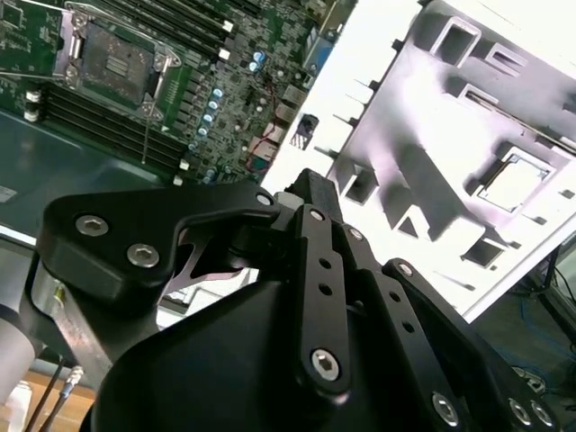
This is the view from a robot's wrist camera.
How far is pixel (546, 331) beyond pixel (422, 264) as seen from the camera, in inches? Just the number.

47.9

What's the additional depth of pixel (348, 116) compared with pixel (210, 323), in inches? Just the number.

11.3

Does pixel (464, 35) appear closer to the camera than pixel (152, 369) in this picture?

nope

What distance is pixel (363, 267) from the camera at, in inches? Just the number.

4.4

Q: distance between pixel (152, 369) and pixel (363, 267), in inches? Just the number.

2.8

